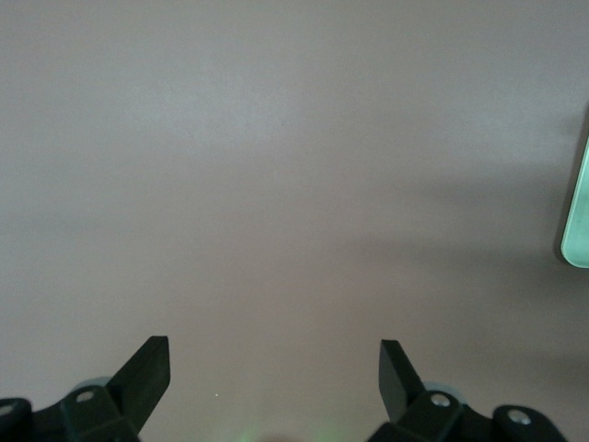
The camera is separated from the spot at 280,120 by 55.3 cm.
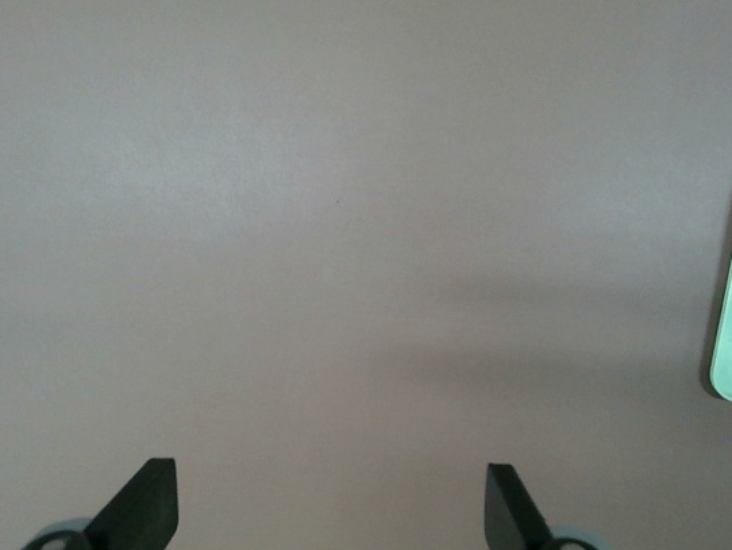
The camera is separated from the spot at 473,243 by 59.2 cm.
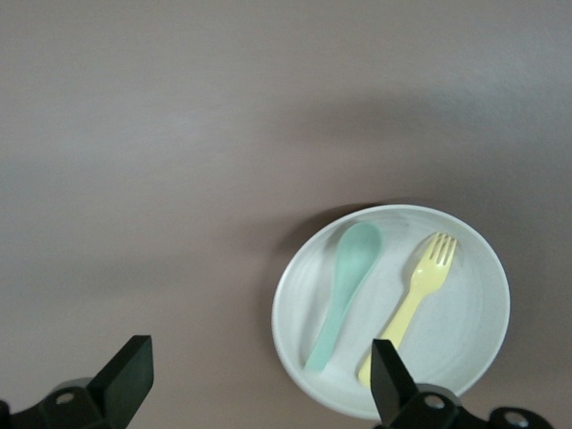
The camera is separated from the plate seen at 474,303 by 33.3 cm.
